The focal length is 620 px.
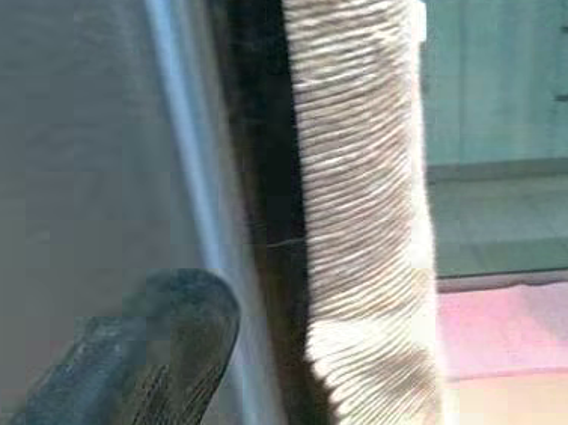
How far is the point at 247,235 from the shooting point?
0.133 meters

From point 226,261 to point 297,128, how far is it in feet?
0.117

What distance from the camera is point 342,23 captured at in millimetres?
102

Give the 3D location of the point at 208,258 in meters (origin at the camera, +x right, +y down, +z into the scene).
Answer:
(-0.016, 0.010, 0.136)

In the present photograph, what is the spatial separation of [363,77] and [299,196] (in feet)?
0.108

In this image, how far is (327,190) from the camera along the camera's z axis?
0.113m

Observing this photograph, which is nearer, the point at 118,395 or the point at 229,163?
the point at 118,395

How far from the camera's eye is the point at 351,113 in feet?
0.355

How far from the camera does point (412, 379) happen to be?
136 mm

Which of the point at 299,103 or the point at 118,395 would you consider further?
the point at 299,103

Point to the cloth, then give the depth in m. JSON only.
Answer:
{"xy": [356, 261], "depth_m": 0.121}

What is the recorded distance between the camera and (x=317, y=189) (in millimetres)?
113

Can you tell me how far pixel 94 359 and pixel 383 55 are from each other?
0.223 ft

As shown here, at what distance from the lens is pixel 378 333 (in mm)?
128

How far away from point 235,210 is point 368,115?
0.037 metres

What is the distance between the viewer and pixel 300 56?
4.09 inches

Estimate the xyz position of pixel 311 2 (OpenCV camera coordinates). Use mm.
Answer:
(5, -34, 100)
